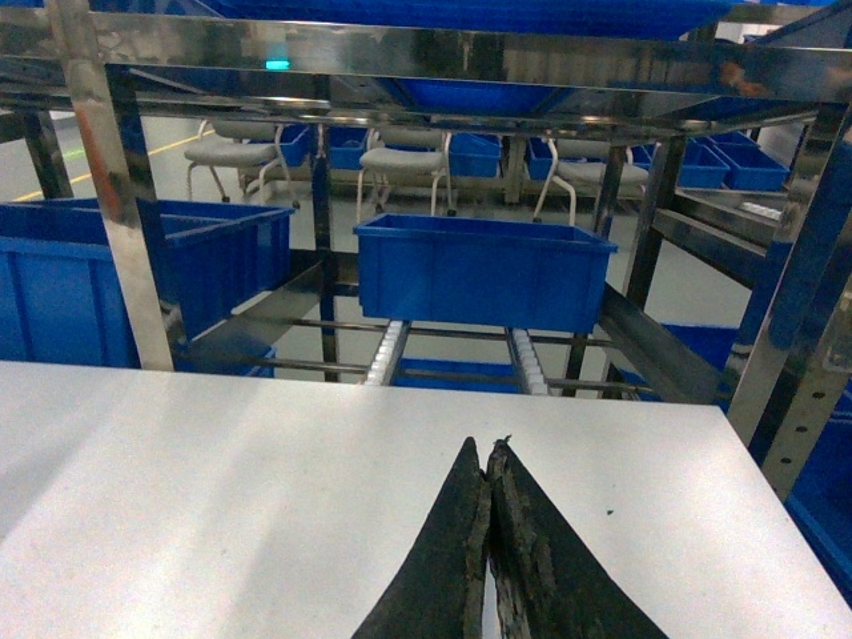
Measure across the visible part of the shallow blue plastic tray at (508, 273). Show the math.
Actual size ≈ 44.5 cm
Edge pixels: (360, 263), (603, 280)
Apparent size = sqrt((603 - 360)^2 + (280 - 263)^2) = 244 px
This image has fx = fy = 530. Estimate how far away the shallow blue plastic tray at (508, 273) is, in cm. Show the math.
Depth = focal length * actual size / apparent size = 530 * 44.5 / 244 = 96.7 cm
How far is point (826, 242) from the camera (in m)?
0.49
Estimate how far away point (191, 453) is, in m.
0.49
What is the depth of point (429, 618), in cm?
6.1
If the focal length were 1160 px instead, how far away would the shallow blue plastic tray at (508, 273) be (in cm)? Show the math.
Depth = focal length * actual size / apparent size = 1160 * 44.5 / 244 = 211.6 cm
